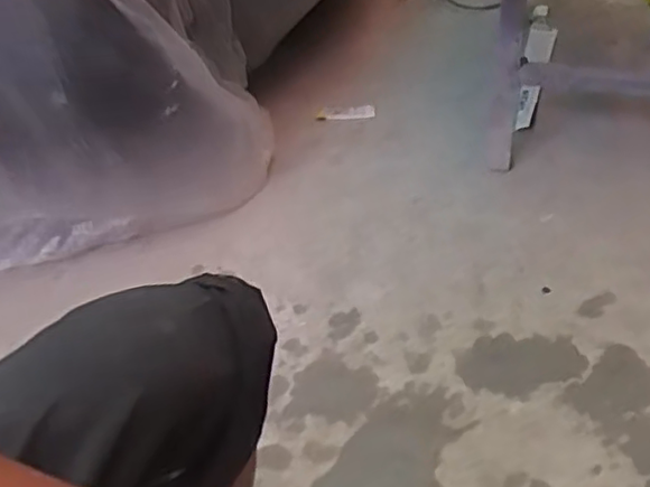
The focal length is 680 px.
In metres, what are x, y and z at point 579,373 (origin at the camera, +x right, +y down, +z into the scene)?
(0.361, 0.184, 0.953)

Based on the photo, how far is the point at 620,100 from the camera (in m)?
1.30

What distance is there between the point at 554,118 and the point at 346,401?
0.74 metres

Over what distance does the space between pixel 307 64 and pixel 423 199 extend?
0.49 metres

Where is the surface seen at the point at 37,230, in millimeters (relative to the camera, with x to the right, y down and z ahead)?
(-425, -33, 1184)

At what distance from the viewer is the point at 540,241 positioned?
113.3cm

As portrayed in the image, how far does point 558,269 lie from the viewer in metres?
1.08

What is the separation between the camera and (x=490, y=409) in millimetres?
937

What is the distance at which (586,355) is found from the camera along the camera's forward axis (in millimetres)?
973

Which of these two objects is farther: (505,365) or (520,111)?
(520,111)

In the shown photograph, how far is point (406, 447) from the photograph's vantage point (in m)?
0.92

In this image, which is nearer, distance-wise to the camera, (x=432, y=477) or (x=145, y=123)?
(x=432, y=477)

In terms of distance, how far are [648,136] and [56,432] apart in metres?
1.21

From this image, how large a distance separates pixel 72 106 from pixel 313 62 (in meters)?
0.64

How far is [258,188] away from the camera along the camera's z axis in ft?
4.20

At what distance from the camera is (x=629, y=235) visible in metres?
1.12

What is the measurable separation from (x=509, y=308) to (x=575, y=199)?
29.3cm

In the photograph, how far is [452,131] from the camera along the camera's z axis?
1.37 metres

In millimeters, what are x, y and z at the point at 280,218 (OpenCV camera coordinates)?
(-67, -47, 1225)

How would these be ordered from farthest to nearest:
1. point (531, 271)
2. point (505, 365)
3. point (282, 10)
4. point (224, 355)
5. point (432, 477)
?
point (282, 10) > point (531, 271) > point (505, 365) > point (432, 477) > point (224, 355)

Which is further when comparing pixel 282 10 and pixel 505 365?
pixel 282 10

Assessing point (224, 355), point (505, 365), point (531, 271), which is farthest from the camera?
point (531, 271)

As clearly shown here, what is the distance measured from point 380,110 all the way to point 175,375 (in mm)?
1092
